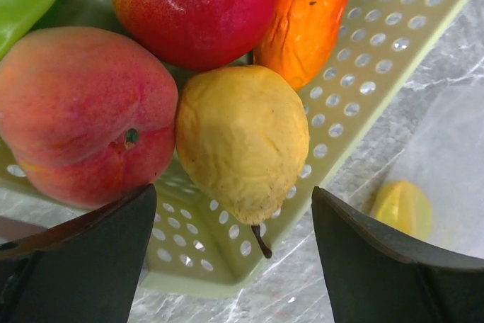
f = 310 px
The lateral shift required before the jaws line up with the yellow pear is five millimetres right.
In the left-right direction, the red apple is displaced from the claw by fourteen millimetres left.
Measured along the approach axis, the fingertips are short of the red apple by thirty-five millimetres.
